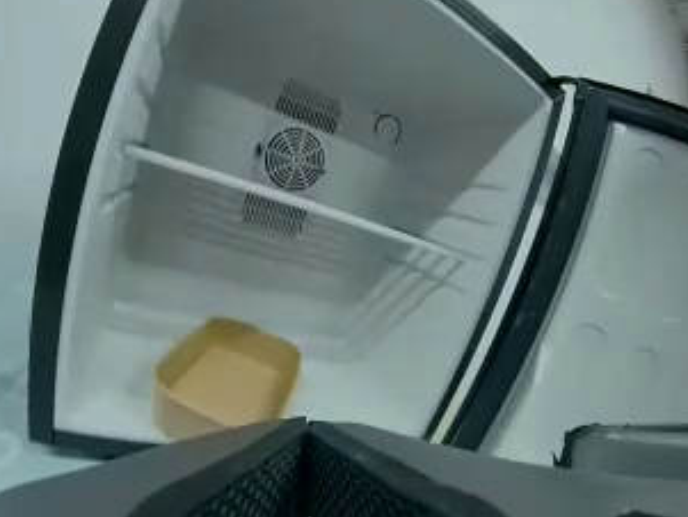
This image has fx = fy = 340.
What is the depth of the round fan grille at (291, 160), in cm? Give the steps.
True size ~ 7.7 cm
Endpoints: (266, 160), (323, 160)
Apparent size = 323 - 266 = 57 px
Depth = focal length * true size / apparent size = 340 * 7.7 / 57 = 45.9 cm
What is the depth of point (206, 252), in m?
0.437
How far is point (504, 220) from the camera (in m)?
0.349
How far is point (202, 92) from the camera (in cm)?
37.9
